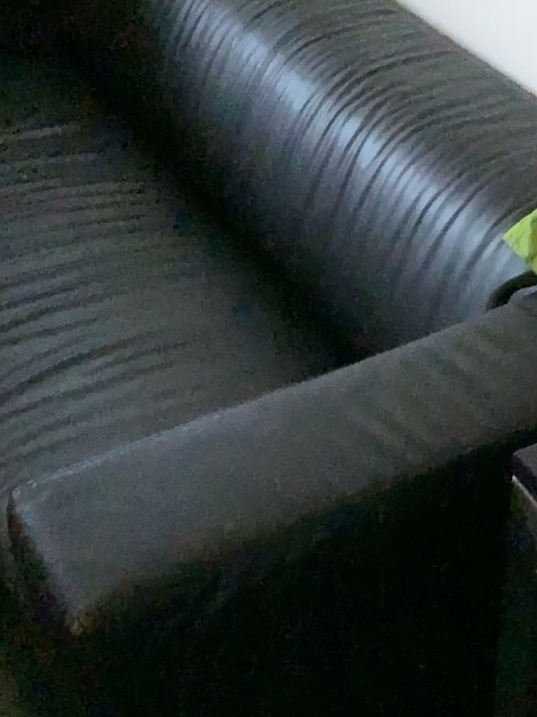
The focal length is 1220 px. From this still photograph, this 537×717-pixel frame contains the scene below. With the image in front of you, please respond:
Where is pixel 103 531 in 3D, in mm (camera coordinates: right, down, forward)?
(-142, 149, 1065)

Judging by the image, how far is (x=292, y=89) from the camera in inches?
69.3

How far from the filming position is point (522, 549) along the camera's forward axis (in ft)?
2.96

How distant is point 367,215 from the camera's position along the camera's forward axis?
1.60 m

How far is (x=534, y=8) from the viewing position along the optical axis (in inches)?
63.1

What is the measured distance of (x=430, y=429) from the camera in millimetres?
1128

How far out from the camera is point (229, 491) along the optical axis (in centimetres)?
109

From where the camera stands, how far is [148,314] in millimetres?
1706

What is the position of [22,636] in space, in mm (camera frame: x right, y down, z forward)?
(-281, 318, 1428)

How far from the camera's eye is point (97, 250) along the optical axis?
1.84 metres

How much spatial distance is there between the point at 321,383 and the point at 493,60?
0.73m

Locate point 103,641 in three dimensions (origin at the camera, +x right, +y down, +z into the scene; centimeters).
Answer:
(-14, 24, 103)

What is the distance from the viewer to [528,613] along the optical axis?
2.82 feet
